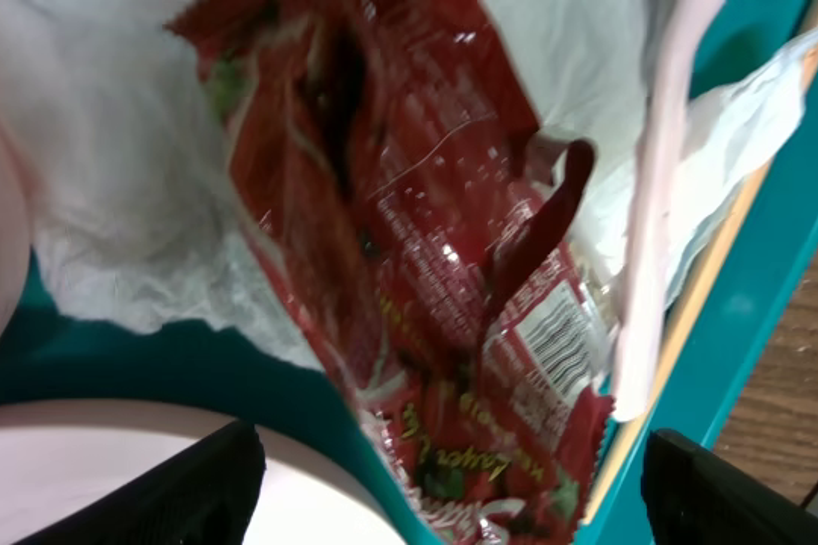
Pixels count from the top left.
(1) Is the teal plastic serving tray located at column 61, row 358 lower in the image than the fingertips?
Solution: no
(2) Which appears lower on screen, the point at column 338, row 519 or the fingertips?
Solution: the point at column 338, row 519
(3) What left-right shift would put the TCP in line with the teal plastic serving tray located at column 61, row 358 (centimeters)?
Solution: left 9.6
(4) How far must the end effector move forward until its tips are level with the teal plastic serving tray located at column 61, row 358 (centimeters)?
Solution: 2.8
